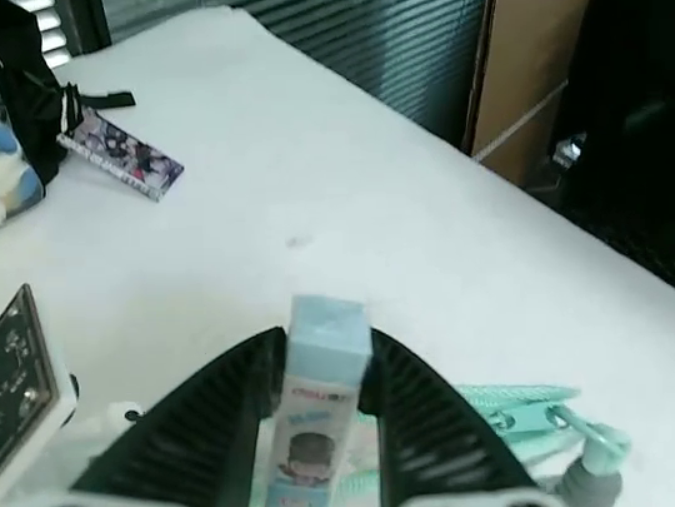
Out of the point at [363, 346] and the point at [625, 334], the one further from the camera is the point at [625, 334].
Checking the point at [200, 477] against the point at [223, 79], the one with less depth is the point at [200, 477].
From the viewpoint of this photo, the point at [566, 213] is 71.5 cm away.
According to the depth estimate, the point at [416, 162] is 54.2 cm from the camera.
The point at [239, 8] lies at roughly 76.6 cm from the camera.
